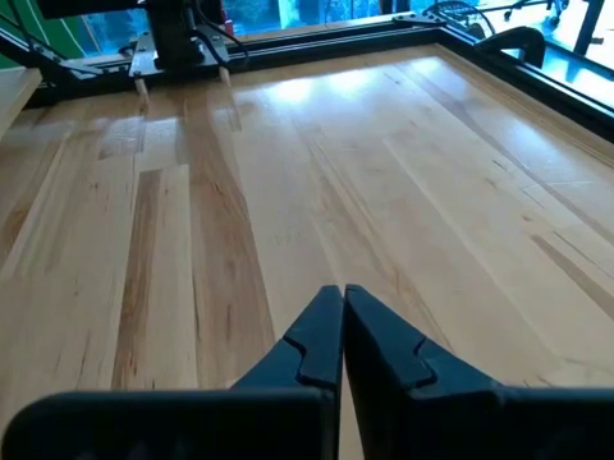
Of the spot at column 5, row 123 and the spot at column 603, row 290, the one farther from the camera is the spot at column 5, row 123.
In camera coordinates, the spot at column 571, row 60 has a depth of 284cm.
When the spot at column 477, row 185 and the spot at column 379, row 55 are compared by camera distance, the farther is the spot at column 379, row 55.
